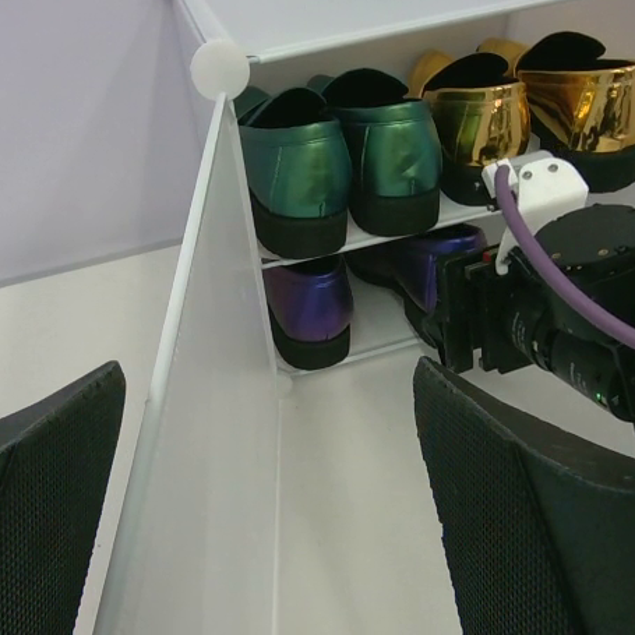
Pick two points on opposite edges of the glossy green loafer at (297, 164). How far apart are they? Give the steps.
True span ~ 14.2 cm
Opposite edges: (285, 91), (313, 256)
Span in the image = sqrt((313 - 285)**2 + (256 - 91)**2) = 167 px
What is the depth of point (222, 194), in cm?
29.9
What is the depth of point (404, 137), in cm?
42.0
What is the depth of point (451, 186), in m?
0.492
